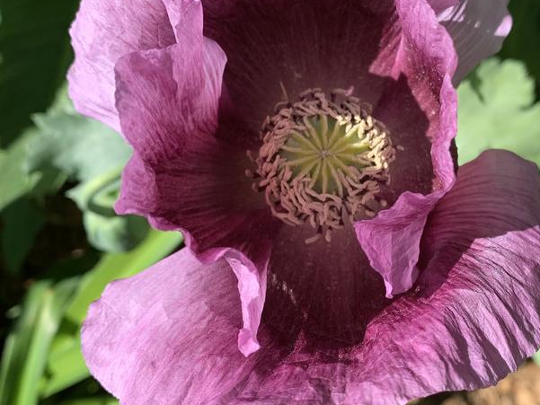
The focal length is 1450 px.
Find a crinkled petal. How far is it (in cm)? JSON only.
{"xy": [330, 379], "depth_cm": 25.9}
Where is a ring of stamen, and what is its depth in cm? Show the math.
Position in the image: (323, 162)
Endpoints: (307, 239), (338, 91)
Apparent size = √((338 - 307)² + (239 - 91)²) = 151 px
Physical size ≈ 3.2 cm
Distance = focal length · physical size / apparent size = 1450 · 3.2 / 151 = 30.7 cm
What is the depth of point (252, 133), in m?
0.30
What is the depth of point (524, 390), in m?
0.48
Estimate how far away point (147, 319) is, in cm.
26.5
